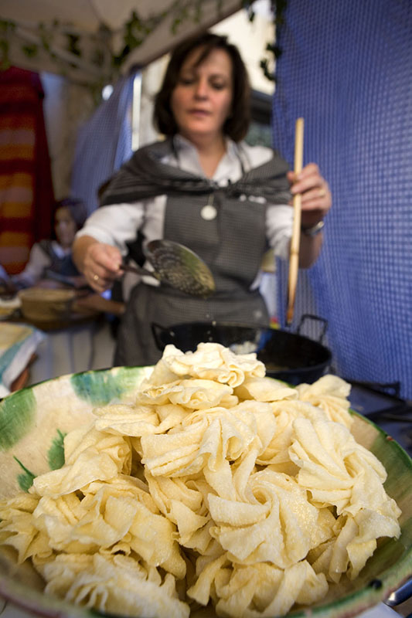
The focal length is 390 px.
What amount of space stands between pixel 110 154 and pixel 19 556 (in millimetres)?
3163

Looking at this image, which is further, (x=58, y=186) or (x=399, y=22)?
(x=58, y=186)

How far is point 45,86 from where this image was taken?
347cm

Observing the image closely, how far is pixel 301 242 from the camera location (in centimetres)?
126

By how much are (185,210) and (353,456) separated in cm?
91

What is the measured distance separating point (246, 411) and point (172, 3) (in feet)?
7.95

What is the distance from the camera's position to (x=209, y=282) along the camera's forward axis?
796 millimetres

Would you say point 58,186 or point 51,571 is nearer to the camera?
point 51,571

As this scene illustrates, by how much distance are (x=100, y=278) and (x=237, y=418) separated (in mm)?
615

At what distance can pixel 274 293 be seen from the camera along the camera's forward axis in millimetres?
2121

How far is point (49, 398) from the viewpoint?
1.53 feet

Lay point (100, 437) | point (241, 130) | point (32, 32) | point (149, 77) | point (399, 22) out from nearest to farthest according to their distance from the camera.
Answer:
1. point (100, 437)
2. point (399, 22)
3. point (241, 130)
4. point (32, 32)
5. point (149, 77)

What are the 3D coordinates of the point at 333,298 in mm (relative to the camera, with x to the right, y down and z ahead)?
(523, -43, 1586)

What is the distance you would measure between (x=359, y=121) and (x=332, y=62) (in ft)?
1.04

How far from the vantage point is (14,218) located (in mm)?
3336

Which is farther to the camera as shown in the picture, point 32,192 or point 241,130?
point 32,192

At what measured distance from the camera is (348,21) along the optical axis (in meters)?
1.39

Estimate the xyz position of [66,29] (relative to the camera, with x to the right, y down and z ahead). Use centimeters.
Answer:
(-90, -182, 252)

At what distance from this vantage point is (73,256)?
1202 millimetres

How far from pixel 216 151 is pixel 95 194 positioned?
84.0 inches

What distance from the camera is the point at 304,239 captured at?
124 centimetres

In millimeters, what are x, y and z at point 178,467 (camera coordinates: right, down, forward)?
(-24, 140, 341)

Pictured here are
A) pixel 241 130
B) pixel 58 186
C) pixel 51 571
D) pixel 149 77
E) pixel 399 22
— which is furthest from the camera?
pixel 58 186
